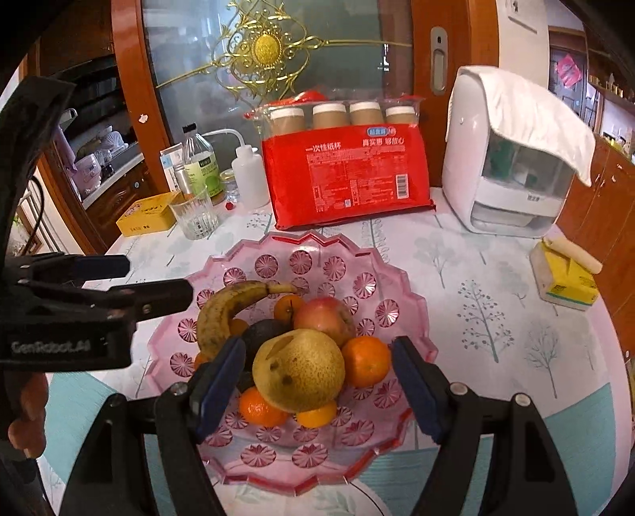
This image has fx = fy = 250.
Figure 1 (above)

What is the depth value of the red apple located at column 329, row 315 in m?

0.213 meters from the camera.

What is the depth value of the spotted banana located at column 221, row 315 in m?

I'd estimate 0.213 meters.

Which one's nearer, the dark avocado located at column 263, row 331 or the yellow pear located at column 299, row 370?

I'd say the yellow pear.

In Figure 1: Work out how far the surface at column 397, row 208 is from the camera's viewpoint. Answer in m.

About 0.405 meters.

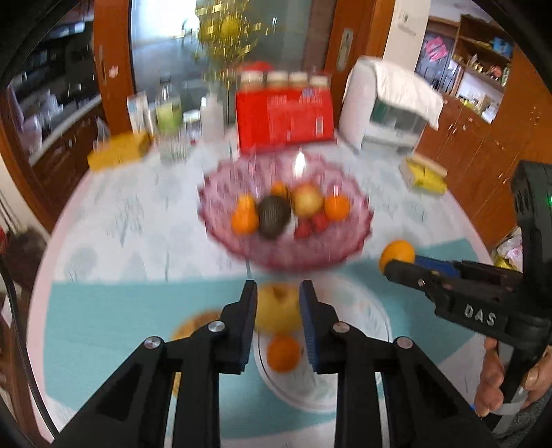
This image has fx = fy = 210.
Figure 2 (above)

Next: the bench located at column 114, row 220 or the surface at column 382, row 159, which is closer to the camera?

That would be the bench located at column 114, row 220.

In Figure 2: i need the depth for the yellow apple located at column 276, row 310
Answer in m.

0.220 meters or so.

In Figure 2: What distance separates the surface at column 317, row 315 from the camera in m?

The surface at column 317, row 315 sits about 0.089 meters away.

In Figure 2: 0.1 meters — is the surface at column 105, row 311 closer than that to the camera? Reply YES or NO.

NO

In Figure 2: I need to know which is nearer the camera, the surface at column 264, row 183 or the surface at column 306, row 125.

The surface at column 264, row 183 is nearer the lens.

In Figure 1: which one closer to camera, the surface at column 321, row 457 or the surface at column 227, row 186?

The surface at column 321, row 457 is closer to the camera.

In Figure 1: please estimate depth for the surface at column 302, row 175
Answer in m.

It's 0.358 meters away.

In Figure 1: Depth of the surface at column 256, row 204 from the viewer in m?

0.483 meters, roughly.

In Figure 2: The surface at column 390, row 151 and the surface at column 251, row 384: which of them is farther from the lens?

The surface at column 390, row 151 sits farther back.

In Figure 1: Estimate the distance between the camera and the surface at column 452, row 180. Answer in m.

That's 0.393 meters.

